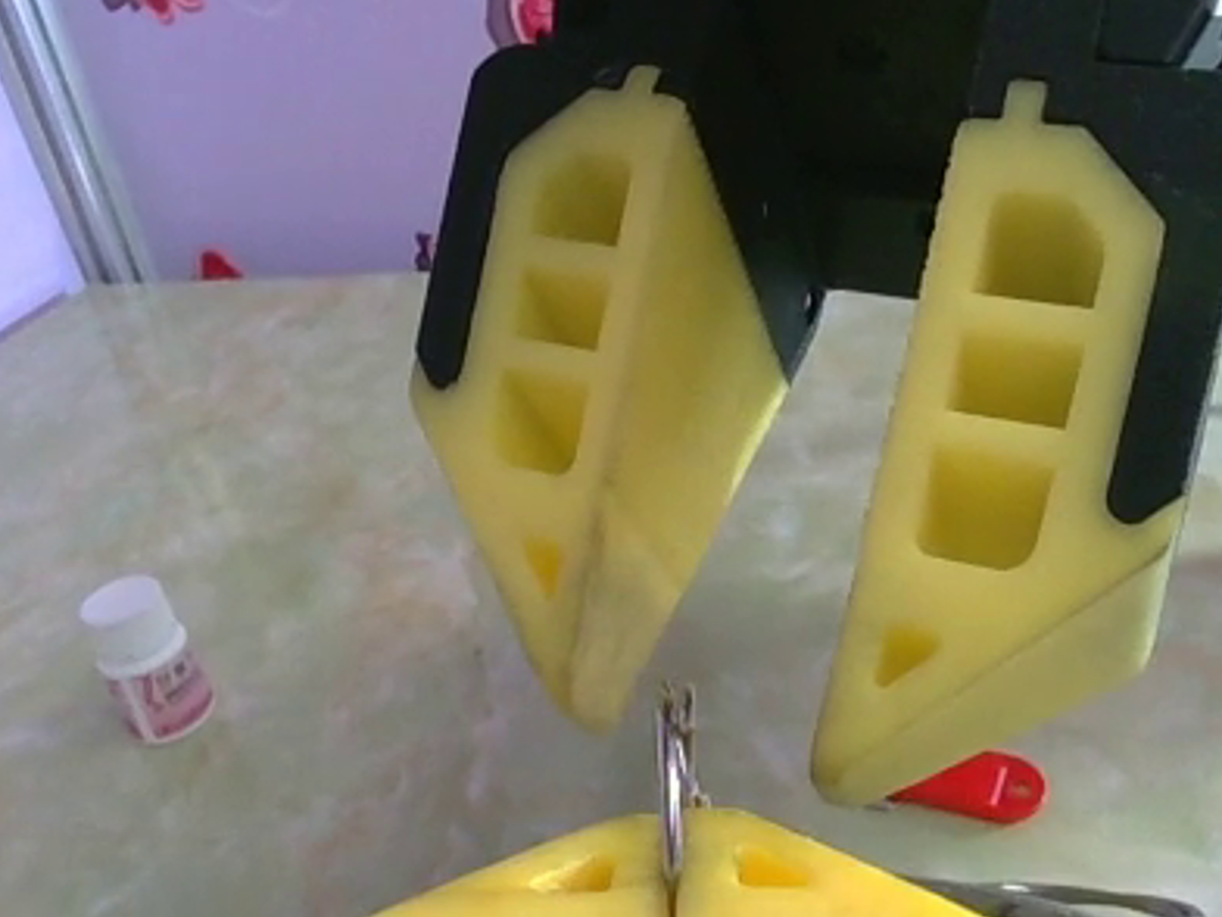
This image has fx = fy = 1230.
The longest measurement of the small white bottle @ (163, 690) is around 2 in.
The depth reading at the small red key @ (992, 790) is 13 in.
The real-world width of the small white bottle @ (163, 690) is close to 1 in.
